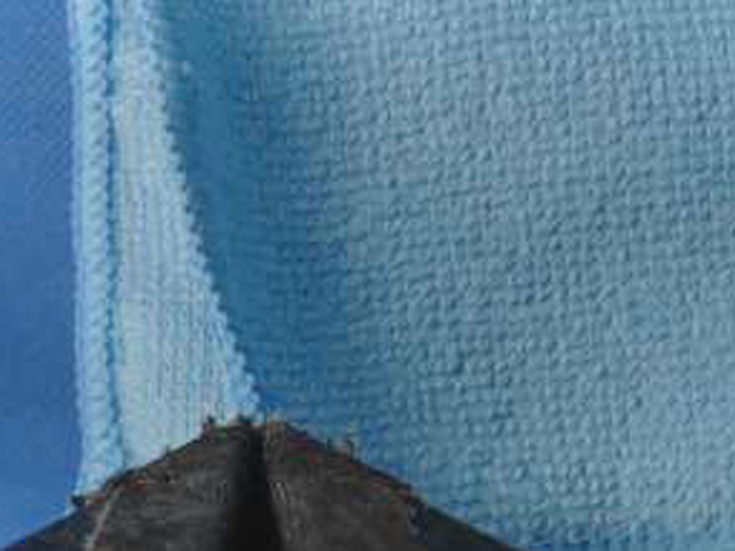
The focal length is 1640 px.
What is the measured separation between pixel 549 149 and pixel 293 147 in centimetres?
3.0

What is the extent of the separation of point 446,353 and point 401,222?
0.63 inches

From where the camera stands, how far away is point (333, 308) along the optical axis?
189 millimetres

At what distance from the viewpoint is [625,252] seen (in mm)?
192

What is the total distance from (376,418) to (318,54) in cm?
4.3

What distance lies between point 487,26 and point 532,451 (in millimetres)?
50

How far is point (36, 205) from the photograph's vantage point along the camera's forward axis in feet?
0.709

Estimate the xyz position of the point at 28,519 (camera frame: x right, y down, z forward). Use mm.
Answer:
(-44, 32, 209)

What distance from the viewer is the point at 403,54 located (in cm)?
19.3

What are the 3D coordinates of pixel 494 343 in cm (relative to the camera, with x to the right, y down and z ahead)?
(1.5, 0.8, 19.0)

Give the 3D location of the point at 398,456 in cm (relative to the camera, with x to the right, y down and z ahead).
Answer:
(0.4, 2.1, 18.7)

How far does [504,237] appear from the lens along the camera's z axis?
19.1 cm

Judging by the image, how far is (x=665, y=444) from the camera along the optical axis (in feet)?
0.623

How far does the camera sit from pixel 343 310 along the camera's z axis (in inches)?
7.43

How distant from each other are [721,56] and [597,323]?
34 mm

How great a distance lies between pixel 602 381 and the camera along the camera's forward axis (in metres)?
0.190

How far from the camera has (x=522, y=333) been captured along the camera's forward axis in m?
0.190
